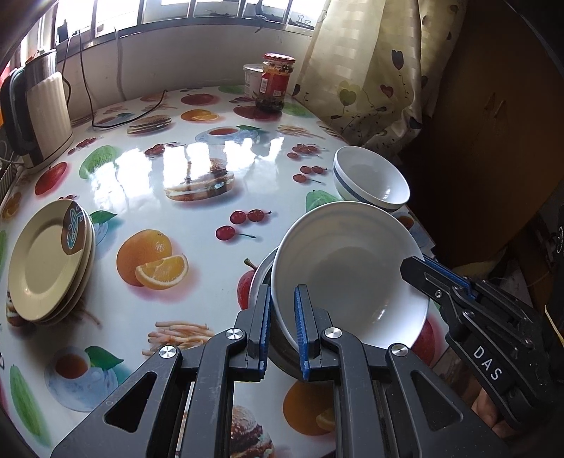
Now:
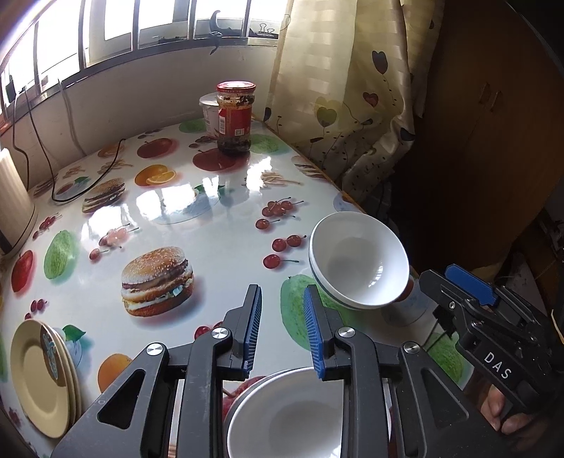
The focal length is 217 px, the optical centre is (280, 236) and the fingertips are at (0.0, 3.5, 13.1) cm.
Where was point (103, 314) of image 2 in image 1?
[138, 204]
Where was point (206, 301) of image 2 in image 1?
[243, 195]
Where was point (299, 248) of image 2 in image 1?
[321, 174]
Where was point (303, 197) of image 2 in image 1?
[325, 146]
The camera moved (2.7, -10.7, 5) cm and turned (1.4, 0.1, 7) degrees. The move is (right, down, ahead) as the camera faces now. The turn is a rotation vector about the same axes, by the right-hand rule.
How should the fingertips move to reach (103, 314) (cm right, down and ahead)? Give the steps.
In image 1: (138, 204)
Lens distortion: too large to triangulate
Estimated depth ≈ 17.4 cm
Right of the camera ≈ -20.3 cm
Down from the camera ≈ 8.9 cm
Offset = (right, down, depth) - fingertips = (-20.3, 8.9, 17.4) - (0.0, 3.5, 13.1) = (-20.3, 5.4, 4.3) cm
Between the fingers? no
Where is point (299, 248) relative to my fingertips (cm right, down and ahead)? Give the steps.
In image 1: (321, 174)
Lens distortion: small
With the camera's turn undone = (321, 174) rotated by (-1.4, -0.1, -7) degrees = (313, 175)
Disparity in y = 175 - 248 = -73 px
Pixels from centre = 175 - 236 = -61 px
Depth = (focal length * move down - pixels from centre * move ahead) / disparity = (217 * (-10.7) - (-61) * 5) / (-73) = (-2321.9 - (-305)) / (-73) = -2016.9 / (-73) = 27.6 cm
Right of the camera = (x - centre x) * depth / focal length = (299 - 280) * 27.6 / 217 = 2.4 cm
Down from the camera = (y - centre y) * depth / focal length = (248 - 236) * 27.6 / 217 = 1.5 cm
Offset = (right, down, depth) - fingertips = (2.4, 1.5, 27.6) - (0.0, 3.5, 13.1) = (2.4, -2.0, 14.5) cm
Between the fingers? no
